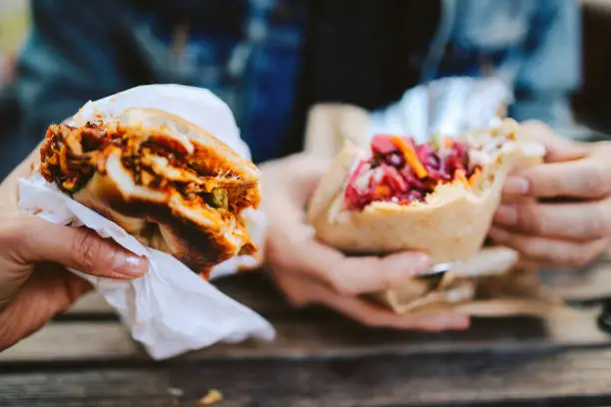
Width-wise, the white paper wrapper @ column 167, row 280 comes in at 16.8 cm.
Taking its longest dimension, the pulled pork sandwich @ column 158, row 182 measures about 13.1 cm.
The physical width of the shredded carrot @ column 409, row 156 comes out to 0.8 cm.
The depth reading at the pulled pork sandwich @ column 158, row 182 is 39.4 cm.
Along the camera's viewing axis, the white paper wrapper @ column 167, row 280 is 45.9 cm out.
